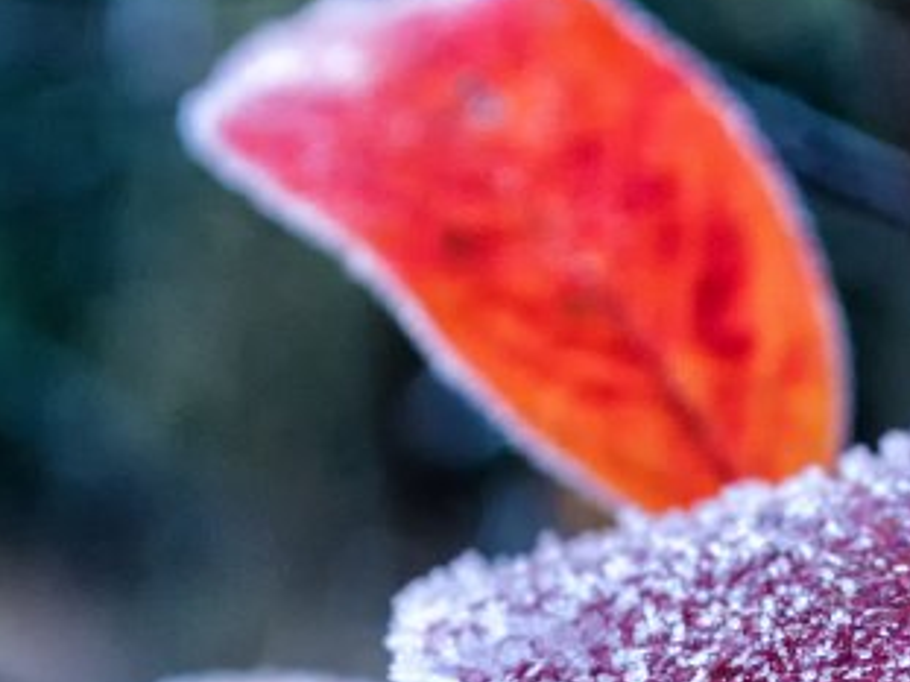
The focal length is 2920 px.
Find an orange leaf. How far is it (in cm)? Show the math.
Pixel: (548, 218)
Opposite edges: (296, 19), (835, 446)
Apparent size = √((835 - 296)² + (446 - 19)²) = 688 px
Real size ≈ 3.0 cm
Depth = focal length × real size / apparent size = 2920 × 3.0 / 688 = 12.7 cm
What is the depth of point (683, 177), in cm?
13.0
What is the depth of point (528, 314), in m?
0.128
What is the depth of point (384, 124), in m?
0.130
